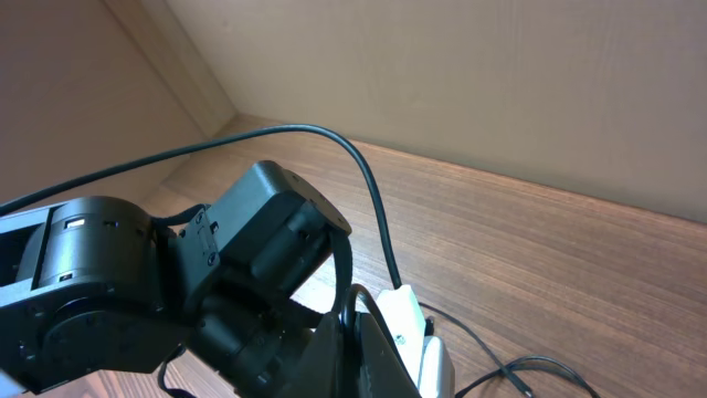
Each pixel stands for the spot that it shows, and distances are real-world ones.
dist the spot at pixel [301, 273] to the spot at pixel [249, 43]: 647 millimetres
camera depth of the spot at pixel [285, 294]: 211 millimetres
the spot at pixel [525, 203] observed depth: 508 millimetres
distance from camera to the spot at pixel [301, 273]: 206 millimetres
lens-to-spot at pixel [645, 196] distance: 443 millimetres
